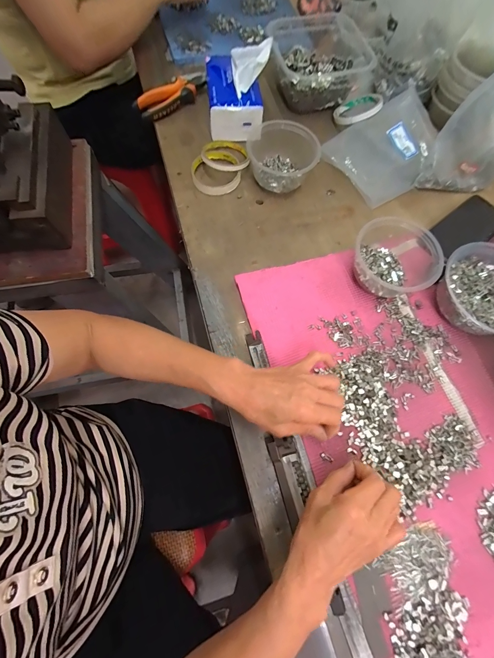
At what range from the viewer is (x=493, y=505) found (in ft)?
1.120

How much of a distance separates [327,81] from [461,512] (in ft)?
2.235

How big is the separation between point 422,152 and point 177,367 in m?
0.565

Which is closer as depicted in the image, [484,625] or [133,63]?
[484,625]

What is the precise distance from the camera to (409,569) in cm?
31.8

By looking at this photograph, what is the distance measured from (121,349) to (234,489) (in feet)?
1.241

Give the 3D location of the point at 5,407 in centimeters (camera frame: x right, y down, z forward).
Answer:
(-19.1, 6.2, 23.0)

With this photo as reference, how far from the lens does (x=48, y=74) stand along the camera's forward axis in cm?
63.6

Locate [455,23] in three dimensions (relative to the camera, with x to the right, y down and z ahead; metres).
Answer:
(0.352, -0.515, 0.491)

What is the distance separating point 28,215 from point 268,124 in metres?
0.397

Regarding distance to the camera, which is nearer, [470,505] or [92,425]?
[470,505]

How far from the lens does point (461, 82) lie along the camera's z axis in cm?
51.4

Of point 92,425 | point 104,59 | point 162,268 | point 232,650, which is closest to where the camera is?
point 232,650

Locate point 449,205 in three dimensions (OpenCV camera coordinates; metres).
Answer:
(0.358, -0.218, 0.513)

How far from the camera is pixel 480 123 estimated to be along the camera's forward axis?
44.8 centimetres

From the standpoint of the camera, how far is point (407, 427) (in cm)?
37.0

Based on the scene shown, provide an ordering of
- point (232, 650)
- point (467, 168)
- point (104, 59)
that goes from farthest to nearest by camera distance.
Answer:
point (104, 59)
point (467, 168)
point (232, 650)

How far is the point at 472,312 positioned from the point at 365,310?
5.13 inches

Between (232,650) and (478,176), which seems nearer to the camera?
(232,650)

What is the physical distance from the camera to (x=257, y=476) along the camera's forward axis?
1.162 ft

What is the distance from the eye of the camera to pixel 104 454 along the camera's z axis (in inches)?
16.55

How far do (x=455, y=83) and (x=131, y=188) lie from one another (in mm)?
935

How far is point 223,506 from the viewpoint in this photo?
0.542 metres
